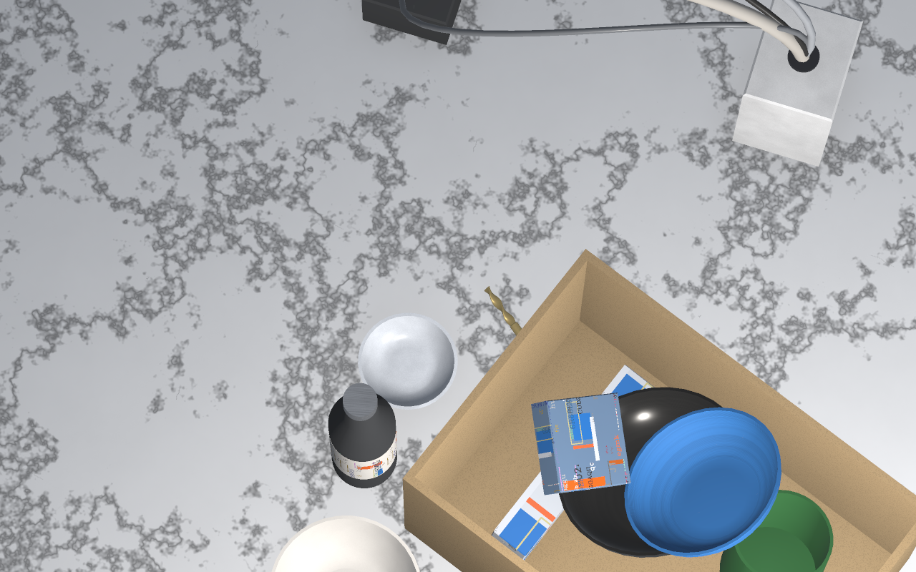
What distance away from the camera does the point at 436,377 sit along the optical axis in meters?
3.94

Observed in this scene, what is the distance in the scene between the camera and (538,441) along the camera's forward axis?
12.232 ft

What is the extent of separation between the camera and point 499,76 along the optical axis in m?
4.02

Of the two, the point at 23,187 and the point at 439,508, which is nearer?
the point at 439,508

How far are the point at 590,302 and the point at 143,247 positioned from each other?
42.7 cm

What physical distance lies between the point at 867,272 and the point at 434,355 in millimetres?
410

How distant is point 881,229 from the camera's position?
3985 millimetres

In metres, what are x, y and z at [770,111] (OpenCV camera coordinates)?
(0.283, -0.158, 3.883)

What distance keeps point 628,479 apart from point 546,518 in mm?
109

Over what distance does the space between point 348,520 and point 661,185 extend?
0.44 metres

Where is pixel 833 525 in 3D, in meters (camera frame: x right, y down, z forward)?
(0.342, 0.219, 3.912)

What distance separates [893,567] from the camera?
3.70 metres

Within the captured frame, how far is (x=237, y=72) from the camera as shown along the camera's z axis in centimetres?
402.1

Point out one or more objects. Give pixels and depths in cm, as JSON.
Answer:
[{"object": "box", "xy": [580, 443], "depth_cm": 372.4}]

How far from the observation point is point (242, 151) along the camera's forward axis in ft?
13.13

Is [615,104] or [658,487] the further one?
[615,104]

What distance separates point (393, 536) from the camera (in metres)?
3.87
